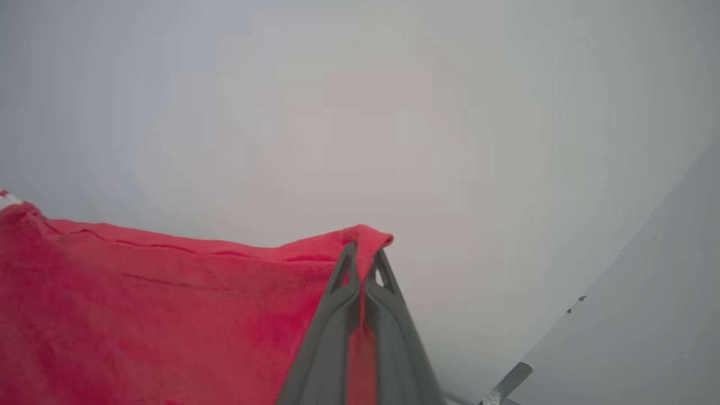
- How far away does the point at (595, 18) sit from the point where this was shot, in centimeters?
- The point at (595, 18) sits about 26.1 cm away.
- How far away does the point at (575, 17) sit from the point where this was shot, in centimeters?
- The point at (575, 17) sits about 26.6 cm away.
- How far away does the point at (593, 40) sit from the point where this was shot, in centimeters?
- The point at (593, 40) sits about 27.3 cm away.
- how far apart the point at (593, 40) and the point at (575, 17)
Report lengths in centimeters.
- Around 3.1 cm, point to point.
